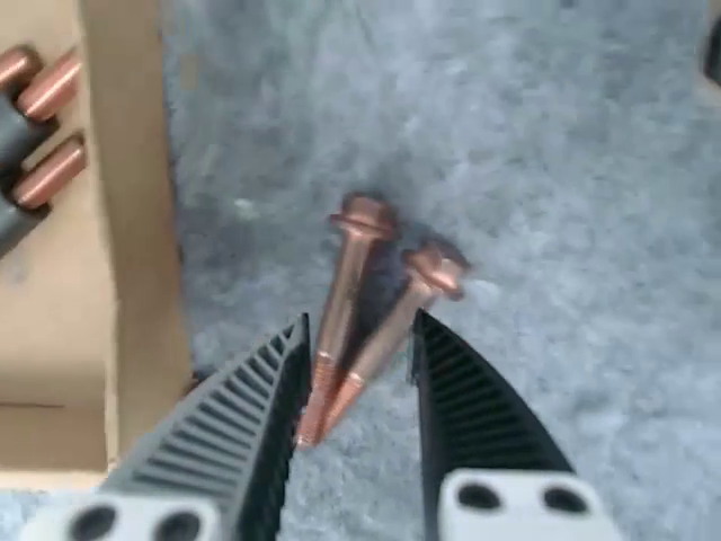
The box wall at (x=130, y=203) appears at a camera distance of 5.2 inches.
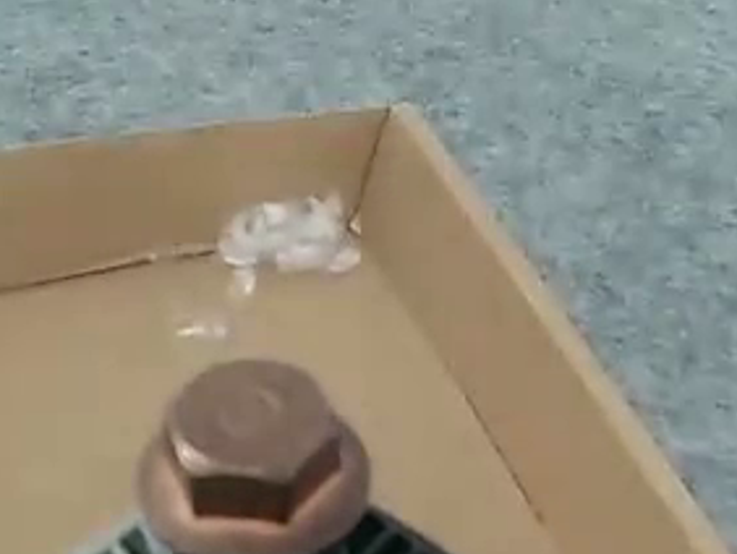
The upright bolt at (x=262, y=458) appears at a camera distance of 4.3 inches.
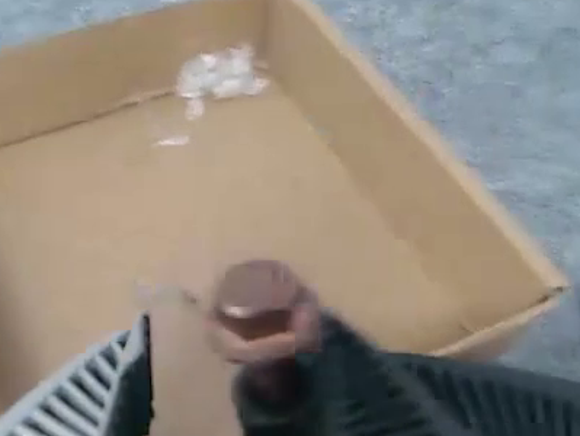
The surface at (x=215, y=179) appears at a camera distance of 10.0 inches.
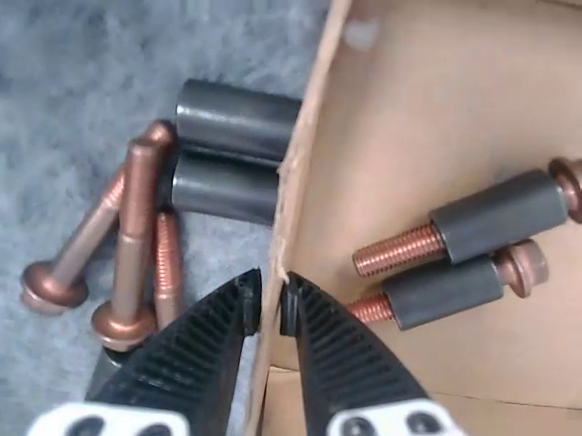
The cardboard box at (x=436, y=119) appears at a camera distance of 5.0 inches.
